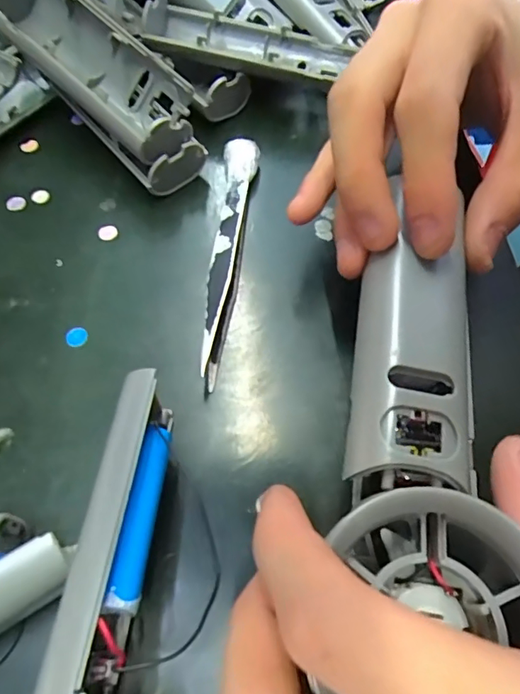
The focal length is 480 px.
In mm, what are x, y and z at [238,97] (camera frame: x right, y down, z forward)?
(-11, -127, 240)

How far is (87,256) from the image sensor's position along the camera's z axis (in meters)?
0.211

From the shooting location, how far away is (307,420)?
0.179 m

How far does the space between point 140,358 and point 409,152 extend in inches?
4.73

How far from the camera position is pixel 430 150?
0.451 ft

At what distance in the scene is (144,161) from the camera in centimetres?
20.6

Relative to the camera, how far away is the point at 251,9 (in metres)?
0.241

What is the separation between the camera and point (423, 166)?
0.456 feet

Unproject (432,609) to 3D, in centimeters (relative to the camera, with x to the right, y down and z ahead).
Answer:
(4.0, 6.0, 11.2)

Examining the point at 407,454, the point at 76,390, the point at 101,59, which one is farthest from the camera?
the point at 101,59

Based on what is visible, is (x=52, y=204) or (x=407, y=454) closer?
(x=407, y=454)

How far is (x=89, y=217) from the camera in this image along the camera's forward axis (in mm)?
219

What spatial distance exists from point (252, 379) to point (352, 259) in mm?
59

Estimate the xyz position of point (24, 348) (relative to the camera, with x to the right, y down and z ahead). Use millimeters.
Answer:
(-93, 0, 191)

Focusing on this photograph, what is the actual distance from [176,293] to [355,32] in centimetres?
17.2

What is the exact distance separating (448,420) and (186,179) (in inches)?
6.28

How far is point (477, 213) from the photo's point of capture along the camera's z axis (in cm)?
15.9

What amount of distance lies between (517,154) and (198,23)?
17.9cm

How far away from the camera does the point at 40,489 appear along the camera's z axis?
0.552ft

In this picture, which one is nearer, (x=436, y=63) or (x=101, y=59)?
(x=436, y=63)

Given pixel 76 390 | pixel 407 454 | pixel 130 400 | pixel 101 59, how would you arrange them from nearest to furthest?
pixel 407 454
pixel 130 400
pixel 76 390
pixel 101 59

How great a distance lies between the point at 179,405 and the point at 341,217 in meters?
0.089

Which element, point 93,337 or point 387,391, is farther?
point 93,337
